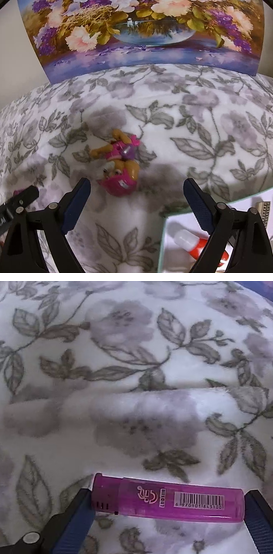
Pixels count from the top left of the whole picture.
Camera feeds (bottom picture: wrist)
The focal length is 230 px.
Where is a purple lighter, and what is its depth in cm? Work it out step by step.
Pixel: (168, 498)
Edge pixels: (166, 520), (170, 483)
Size in the image = sqrt((170 - 166)**2 + (520 - 483)**2) = 37 px
True size ~ 1.8 cm
Depth = focal length * true size / size in the image = 230 * 1.8 / 37 = 11.2 cm
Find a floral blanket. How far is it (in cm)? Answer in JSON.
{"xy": [125, 346], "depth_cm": 18.2}
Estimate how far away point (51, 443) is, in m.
0.14
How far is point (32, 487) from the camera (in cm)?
12.8
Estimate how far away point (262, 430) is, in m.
0.17
